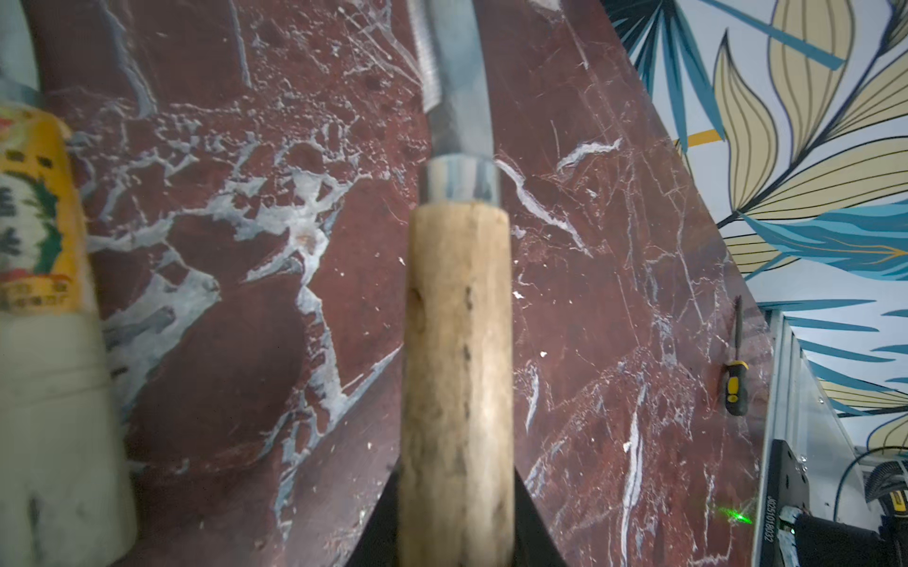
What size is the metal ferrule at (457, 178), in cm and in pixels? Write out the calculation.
True size ≈ 1.5 cm
Edge pixels: (420, 177), (498, 180)
Apparent size = √((498 − 420)² + (180 − 177)²) = 78 px
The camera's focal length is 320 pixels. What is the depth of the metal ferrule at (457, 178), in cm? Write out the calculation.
Distance = focal length × true size / apparent size = 320 × 1.5 / 78 = 6.2 cm
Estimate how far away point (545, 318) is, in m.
0.222
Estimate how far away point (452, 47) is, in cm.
6.6
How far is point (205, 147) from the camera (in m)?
0.135
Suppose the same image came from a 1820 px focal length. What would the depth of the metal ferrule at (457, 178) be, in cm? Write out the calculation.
Distance = focal length × true size / apparent size = 1820 × 1.5 / 78 = 35.0 cm
